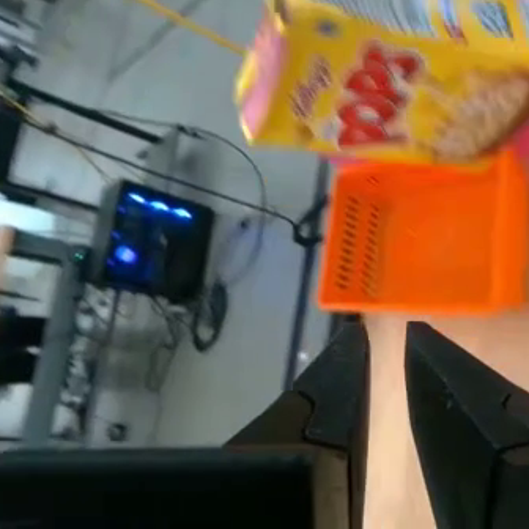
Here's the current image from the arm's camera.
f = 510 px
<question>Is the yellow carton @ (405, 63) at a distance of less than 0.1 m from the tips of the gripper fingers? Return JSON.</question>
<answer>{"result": false}</answer>
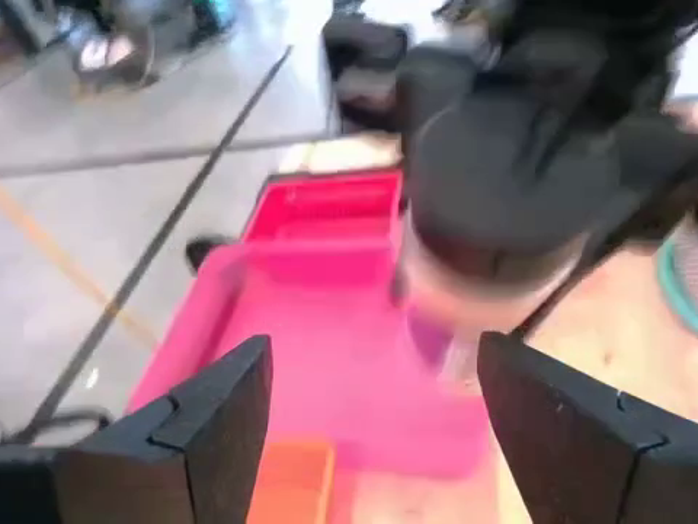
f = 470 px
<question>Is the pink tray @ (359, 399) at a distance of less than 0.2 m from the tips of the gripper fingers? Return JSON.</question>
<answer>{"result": false}</answer>
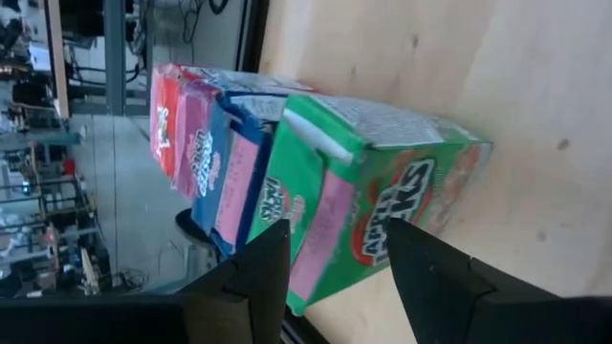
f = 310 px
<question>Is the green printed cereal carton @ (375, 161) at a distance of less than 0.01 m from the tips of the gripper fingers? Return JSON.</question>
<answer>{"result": false}</answer>
